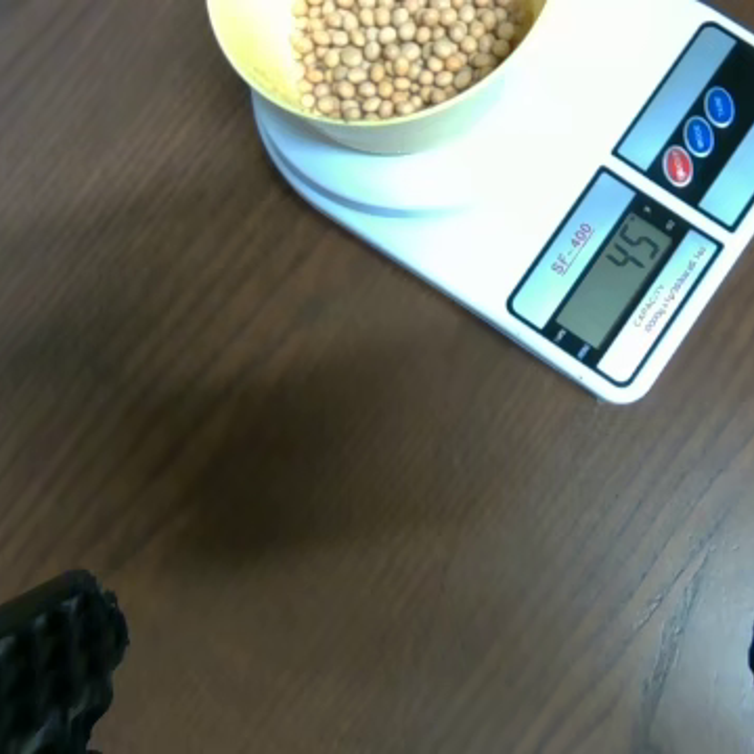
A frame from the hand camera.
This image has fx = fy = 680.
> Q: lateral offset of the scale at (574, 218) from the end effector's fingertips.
right by 5 centimeters
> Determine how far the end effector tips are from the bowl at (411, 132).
17 centimeters
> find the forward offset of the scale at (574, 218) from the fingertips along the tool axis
19 centimeters
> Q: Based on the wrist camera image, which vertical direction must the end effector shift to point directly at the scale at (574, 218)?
up
